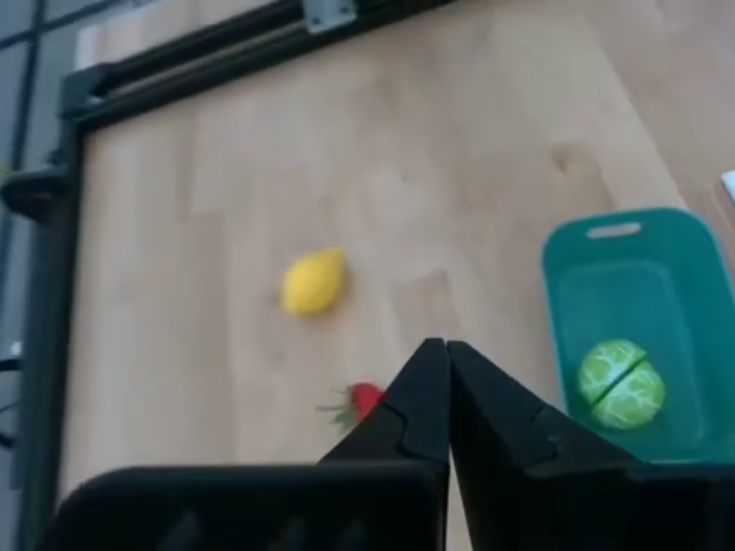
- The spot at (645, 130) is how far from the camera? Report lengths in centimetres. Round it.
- 38 cm
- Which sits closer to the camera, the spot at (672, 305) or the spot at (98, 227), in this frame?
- The spot at (672, 305)
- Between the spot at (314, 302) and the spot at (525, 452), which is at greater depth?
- The spot at (314, 302)
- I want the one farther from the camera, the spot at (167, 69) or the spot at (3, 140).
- The spot at (3, 140)
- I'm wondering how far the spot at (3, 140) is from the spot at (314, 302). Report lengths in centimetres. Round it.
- 216 cm
